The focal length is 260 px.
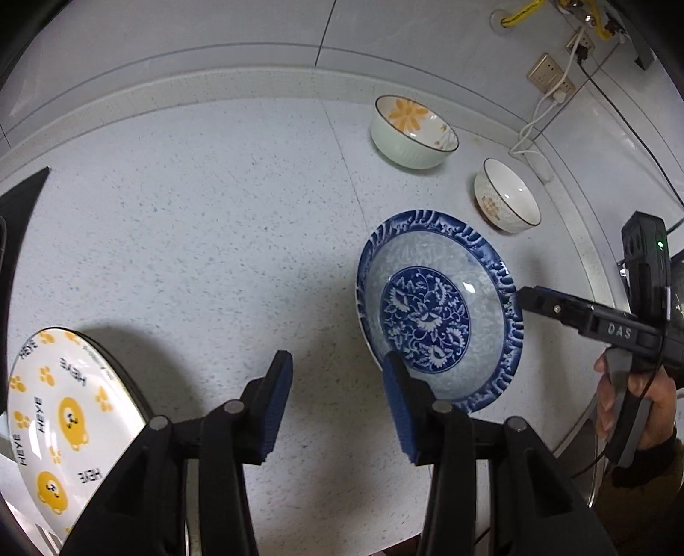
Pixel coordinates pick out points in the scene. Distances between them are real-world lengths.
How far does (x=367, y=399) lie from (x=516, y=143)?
2.090 feet

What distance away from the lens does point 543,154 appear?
17.09 inches

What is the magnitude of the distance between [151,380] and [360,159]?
288 mm

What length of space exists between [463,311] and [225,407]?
0.211 metres

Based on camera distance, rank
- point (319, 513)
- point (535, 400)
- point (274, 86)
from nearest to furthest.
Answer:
point (319, 513), point (535, 400), point (274, 86)

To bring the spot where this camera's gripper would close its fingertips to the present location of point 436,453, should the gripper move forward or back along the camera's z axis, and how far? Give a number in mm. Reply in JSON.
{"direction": "back", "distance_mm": 66}

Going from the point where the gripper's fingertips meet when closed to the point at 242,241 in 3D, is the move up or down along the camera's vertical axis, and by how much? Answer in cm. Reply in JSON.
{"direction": "up", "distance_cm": 7.2}

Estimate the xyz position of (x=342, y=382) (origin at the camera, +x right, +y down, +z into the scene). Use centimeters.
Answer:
(0.2, 6.6, 17.5)

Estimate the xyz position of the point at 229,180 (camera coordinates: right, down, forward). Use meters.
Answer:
(-0.103, -0.101, 0.216)

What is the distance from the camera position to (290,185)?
23.0 cm

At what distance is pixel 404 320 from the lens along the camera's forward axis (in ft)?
0.663

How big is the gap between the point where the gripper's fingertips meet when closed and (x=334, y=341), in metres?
0.055

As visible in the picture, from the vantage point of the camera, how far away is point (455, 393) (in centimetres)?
17.3

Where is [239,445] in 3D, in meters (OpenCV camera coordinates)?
(-0.030, 0.047, 0.064)

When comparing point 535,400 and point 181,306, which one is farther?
point 535,400

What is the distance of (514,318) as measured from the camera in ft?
0.633

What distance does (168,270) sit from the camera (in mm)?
172

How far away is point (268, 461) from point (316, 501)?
0.148 ft

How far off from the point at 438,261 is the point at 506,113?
0.451 m

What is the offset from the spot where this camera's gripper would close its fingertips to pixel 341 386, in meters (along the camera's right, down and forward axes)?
(0.002, 0.034, 0.043)

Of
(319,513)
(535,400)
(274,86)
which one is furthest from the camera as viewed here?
(274,86)

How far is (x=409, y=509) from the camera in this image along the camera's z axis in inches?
5.65

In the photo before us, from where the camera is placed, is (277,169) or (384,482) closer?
(384,482)

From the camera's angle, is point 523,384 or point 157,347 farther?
point 523,384

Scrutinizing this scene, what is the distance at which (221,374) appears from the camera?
15.6cm

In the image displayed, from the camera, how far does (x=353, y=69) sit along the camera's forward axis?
282 mm

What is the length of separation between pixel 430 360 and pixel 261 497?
16.3 centimetres
